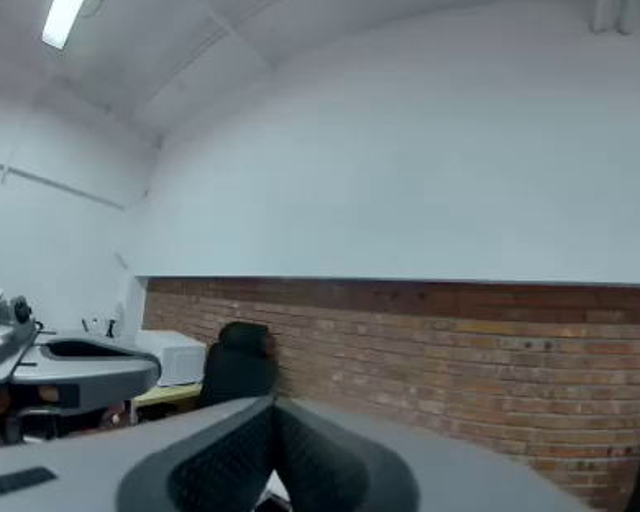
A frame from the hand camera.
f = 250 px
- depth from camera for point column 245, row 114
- It's roughly 166cm from the lens.
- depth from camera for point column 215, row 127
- It's roughly 181cm from the lens.
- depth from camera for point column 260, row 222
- It's roughly 133cm from the lens.
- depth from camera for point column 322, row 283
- It's roughly 125cm from the lens.
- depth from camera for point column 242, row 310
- It's roughly 143cm from the lens.
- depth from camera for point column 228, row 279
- It's roughly 154cm from the lens.
